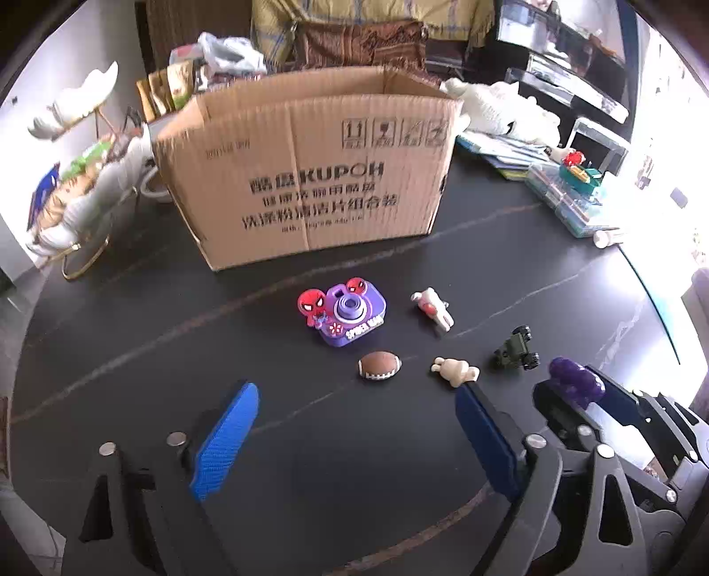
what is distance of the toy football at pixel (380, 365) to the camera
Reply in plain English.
The camera sees the toy football at pixel (380, 365) at a depth of 18.8 centimetres.
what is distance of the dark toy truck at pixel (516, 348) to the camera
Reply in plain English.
The camera sees the dark toy truck at pixel (516, 348) at a depth of 17.5 centimetres.
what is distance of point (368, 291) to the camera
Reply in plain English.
The camera sees point (368, 291) at a depth of 22.0 centimetres.
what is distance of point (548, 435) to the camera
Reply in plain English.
The camera sees point (548, 435) at a depth of 16.6 centimetres.
